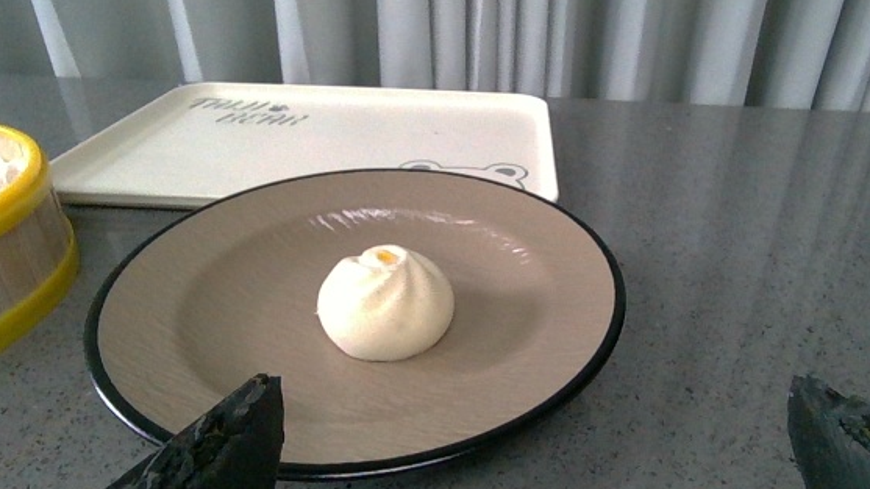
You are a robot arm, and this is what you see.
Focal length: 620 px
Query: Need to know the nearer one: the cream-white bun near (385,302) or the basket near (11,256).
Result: The cream-white bun.
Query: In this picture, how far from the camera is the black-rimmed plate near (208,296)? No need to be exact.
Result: Around 29 centimeters.
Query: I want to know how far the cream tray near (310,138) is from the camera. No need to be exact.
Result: Around 56 centimeters.
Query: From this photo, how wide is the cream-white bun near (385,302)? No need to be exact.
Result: Around 6 centimeters.
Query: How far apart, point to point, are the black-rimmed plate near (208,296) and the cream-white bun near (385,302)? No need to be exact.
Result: Around 9 centimeters.
